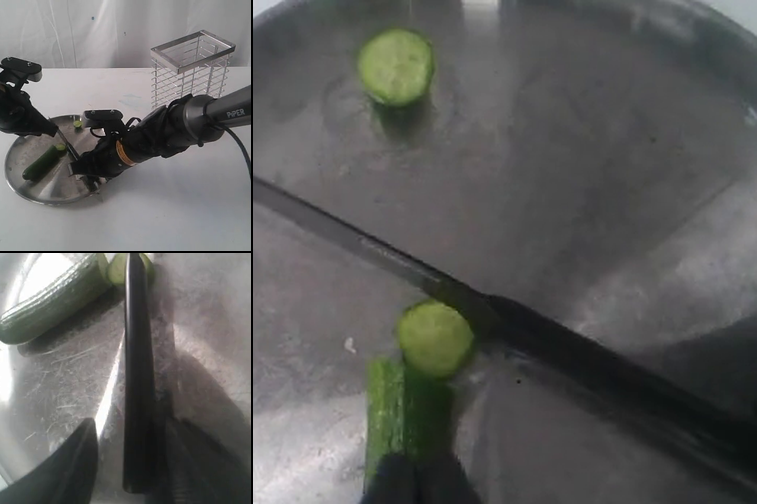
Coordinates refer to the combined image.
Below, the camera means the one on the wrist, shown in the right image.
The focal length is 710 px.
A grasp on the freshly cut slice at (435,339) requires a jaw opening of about 2.3cm.
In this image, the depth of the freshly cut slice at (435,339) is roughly 20.4cm.
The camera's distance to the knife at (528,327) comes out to 21.8cm.
